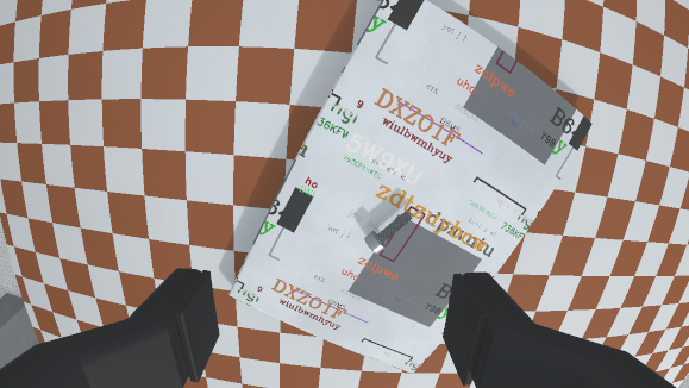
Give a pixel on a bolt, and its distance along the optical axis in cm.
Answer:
(386, 232), 19.0 cm

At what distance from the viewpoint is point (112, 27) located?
0.172 m

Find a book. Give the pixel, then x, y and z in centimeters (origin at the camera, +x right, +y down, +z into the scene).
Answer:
(423, 156), at (4.0, -1.9, 18.5)

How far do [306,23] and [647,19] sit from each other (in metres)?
0.220

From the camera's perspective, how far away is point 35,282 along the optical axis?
22.9 centimetres

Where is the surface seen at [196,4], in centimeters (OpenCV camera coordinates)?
(-7.9, -10.3, 17.0)

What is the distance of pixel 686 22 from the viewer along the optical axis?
0.161 meters

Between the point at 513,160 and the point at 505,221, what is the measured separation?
1.42 inches

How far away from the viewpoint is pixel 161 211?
0.679ft

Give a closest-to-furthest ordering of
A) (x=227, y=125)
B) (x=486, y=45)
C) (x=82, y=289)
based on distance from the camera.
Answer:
(x=486, y=45)
(x=227, y=125)
(x=82, y=289)

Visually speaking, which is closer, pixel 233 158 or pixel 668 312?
pixel 233 158

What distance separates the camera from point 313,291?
21.0 cm

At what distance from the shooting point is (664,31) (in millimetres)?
166

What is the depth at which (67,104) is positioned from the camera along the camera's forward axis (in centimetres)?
18.5

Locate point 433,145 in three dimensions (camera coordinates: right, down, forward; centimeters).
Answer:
(4.6, -2.5, 18.3)

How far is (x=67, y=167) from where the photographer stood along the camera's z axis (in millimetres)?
198

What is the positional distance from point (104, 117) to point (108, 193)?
1.94 inches

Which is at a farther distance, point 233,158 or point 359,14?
point 233,158

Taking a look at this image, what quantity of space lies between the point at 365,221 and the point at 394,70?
0.262ft
